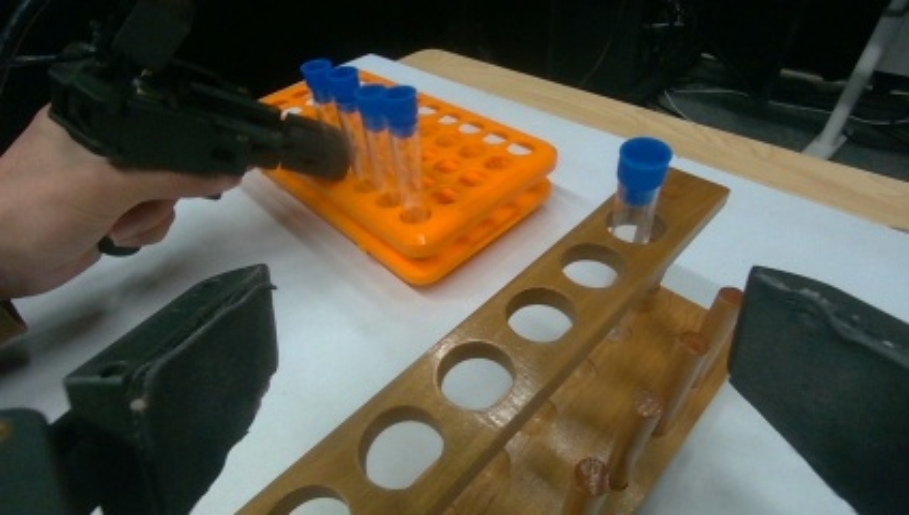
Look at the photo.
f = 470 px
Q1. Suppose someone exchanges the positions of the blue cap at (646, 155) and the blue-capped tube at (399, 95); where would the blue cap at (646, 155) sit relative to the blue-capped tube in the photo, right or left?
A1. Left

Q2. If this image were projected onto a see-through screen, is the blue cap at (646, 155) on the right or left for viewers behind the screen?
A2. Left

